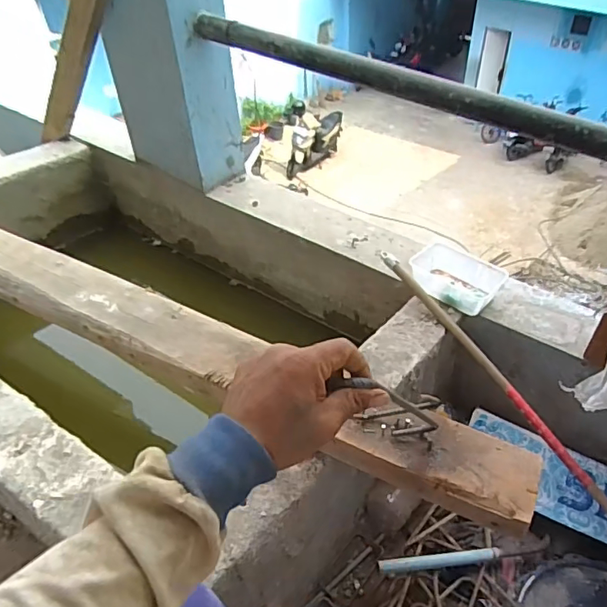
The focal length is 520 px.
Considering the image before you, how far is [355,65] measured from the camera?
937 mm

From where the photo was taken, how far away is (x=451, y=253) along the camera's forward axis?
0.987 metres

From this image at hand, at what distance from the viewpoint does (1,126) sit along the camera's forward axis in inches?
69.02

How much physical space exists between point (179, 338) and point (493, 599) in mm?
664

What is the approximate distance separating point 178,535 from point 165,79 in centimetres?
106.1

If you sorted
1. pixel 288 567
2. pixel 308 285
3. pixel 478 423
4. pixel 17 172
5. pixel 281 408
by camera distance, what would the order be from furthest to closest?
pixel 17 172 → pixel 308 285 → pixel 478 423 → pixel 288 567 → pixel 281 408

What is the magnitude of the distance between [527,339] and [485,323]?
82 mm

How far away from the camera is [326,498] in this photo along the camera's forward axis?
0.757 m

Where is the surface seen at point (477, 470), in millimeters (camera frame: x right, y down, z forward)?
(225, 216, 615)

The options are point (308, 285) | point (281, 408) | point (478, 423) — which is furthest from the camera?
point (308, 285)

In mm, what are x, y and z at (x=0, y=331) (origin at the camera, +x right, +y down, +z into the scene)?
(-740, 87, 1423)

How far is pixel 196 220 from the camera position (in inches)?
54.15

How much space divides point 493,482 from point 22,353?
1.279m

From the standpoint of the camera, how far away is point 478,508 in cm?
58.1

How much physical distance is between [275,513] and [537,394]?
0.569m

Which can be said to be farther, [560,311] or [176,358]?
[560,311]

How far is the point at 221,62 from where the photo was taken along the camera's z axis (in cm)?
120.7

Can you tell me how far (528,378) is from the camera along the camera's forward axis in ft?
3.008

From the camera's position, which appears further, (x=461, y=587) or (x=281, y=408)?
(x=461, y=587)

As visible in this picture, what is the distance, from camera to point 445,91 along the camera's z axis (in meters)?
0.836

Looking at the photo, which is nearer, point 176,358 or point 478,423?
point 176,358

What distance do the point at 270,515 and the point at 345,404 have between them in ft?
1.097

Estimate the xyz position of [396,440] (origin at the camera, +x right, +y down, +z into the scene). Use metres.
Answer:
(0.125, 0.183, 0.652)
